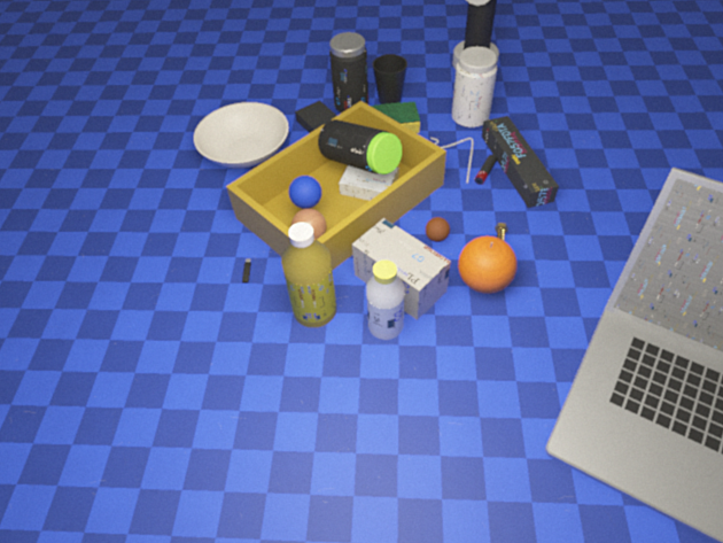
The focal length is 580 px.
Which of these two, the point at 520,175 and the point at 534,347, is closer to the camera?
the point at 534,347

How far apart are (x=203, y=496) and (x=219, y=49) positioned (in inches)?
38.90

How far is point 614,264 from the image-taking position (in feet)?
2.924

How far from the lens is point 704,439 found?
70.7 cm

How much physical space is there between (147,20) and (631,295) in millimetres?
1248

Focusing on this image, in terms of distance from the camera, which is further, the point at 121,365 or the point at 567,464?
the point at 121,365

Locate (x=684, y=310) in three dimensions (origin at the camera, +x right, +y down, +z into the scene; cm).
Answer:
(42.6, 5.1, 77.0)

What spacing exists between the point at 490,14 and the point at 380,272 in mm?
665

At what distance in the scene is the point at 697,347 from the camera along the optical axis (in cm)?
78.4

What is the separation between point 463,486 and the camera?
69.6 cm

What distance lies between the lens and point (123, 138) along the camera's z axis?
1129 mm

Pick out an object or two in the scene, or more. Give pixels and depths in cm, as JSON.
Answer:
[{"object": "box", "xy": [365, 183], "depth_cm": 98.0}, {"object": "jar", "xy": [359, 146], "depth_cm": 91.7}, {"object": "ball", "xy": [437, 230], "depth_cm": 90.4}]

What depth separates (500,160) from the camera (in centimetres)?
102.7

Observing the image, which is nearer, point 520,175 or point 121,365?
point 121,365

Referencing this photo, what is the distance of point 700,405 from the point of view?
73.2 cm

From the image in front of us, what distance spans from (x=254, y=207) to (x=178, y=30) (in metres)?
0.717

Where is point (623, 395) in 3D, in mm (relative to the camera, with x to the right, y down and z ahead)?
(335, 159, 746)

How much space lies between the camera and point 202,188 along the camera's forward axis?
1.032 m
